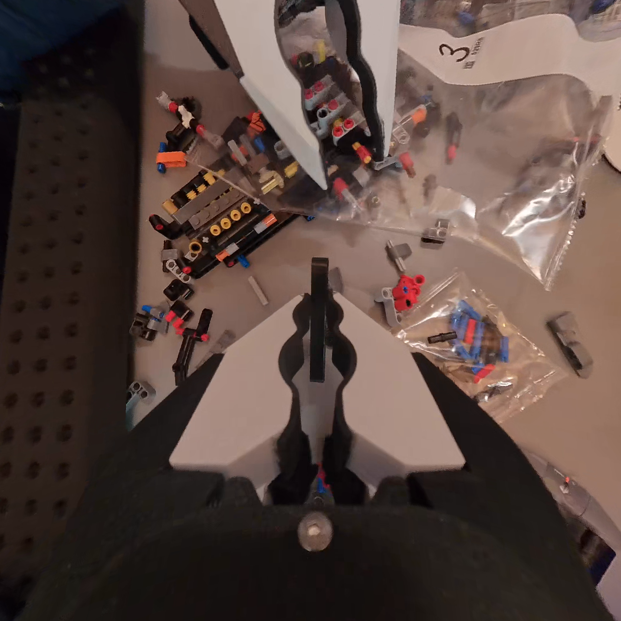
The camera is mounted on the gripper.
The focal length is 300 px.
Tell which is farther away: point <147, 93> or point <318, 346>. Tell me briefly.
Looks like point <147, 93>.
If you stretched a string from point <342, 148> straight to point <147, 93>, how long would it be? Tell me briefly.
Straight line: 18.8 centimetres.
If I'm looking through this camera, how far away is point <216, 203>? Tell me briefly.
Point <216, 203> sits about 20.0 centimetres away.
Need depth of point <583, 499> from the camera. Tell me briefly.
Roughly 14.8 centimetres from the viewpoint.
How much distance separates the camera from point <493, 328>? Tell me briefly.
I'd estimate 18.2 centimetres.
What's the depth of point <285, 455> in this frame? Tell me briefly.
It's roughly 7.1 centimetres from the lens.
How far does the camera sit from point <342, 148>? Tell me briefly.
Its depth is about 19.5 centimetres.
